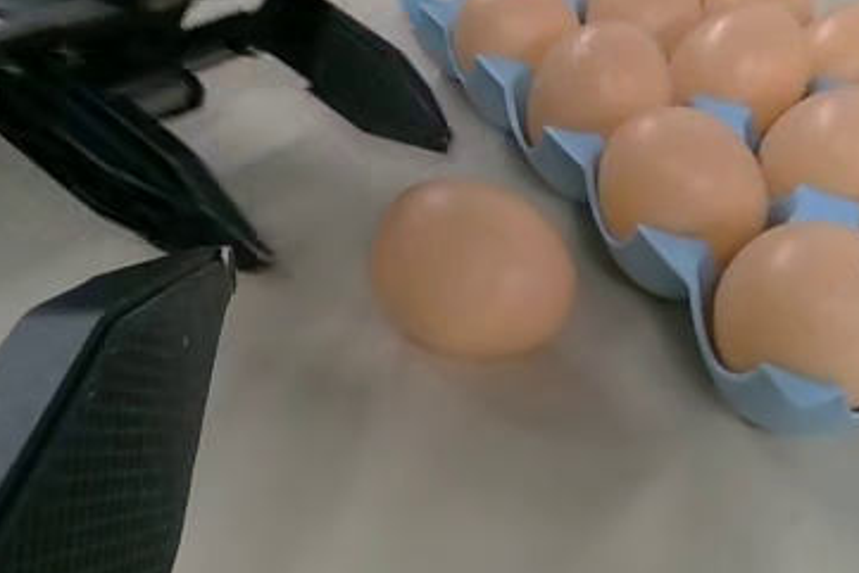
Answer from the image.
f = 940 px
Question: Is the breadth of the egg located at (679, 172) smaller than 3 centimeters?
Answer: no

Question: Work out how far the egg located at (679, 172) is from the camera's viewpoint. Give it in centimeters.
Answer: 22.8

